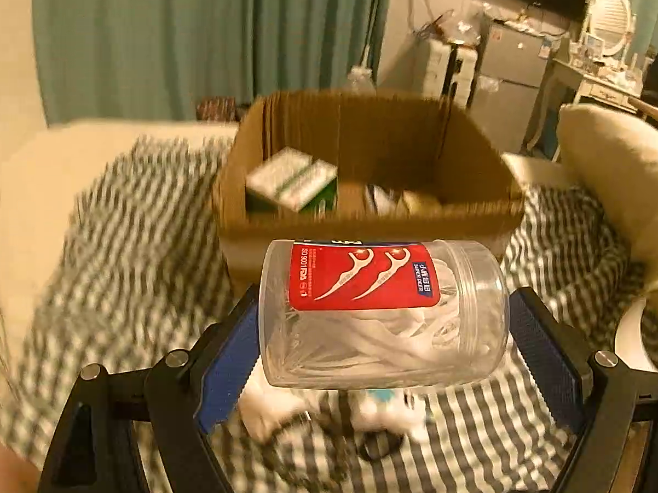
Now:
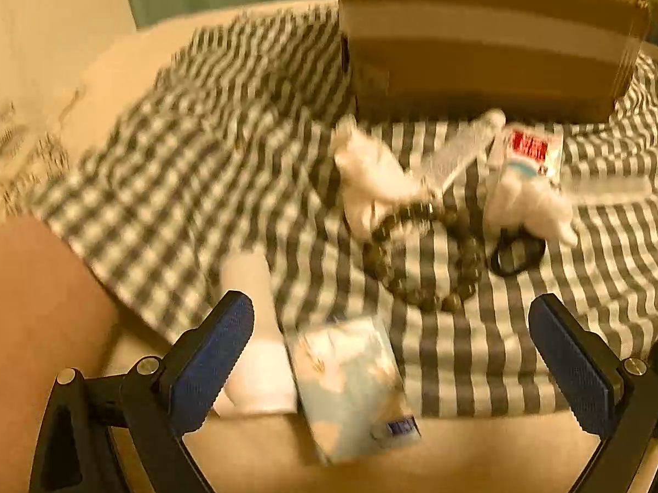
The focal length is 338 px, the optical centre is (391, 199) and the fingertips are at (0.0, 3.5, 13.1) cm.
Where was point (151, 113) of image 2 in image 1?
[64, 311]
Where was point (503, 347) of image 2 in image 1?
out of view
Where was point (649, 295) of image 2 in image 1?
[495, 466]
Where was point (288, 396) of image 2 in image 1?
out of view
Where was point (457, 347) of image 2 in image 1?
out of view
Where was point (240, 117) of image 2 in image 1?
[144, 318]
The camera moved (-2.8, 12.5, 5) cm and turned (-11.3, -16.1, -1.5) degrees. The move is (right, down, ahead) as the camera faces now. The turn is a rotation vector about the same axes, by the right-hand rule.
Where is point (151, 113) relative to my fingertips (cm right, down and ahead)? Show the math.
Match in image 1: (64, 311)
Lens distortion: too large to triangulate
Estimated depth ≈ 21.9 cm
Right of the camera ≈ -19.7 cm
Down from the camera ≈ -7.0 cm
From the fingertips = (right, down, depth) - fingertips = (-19.7, -7.0, 21.9) - (0.0, 3.5, 13.1) = (-19.7, -10.5, 8.8) cm
Between the fingers? no
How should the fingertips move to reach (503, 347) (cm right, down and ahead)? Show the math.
Match in image 1: out of view, so can't triangulate
Estimated depth ≈ 16.2 cm
Right of the camera ≈ 6.0 cm
Down from the camera ≈ 8.0 cm
From the fingertips = (right, down, depth) - fingertips = (6.0, 8.0, 16.2) - (0.0, 3.5, 13.1) = (6.0, 4.5, 3.1) cm
Between the fingers? no
